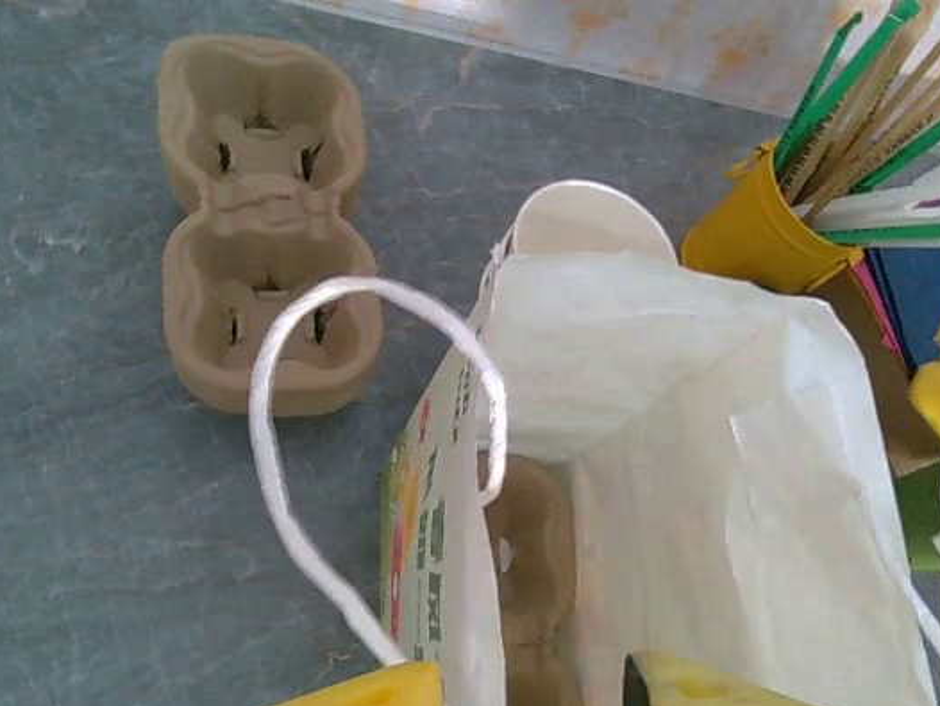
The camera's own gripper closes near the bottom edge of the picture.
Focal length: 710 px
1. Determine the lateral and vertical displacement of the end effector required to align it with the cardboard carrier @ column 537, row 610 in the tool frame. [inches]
right by 0.1; down by 7.0
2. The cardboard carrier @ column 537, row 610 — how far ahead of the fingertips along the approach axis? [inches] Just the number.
8.9
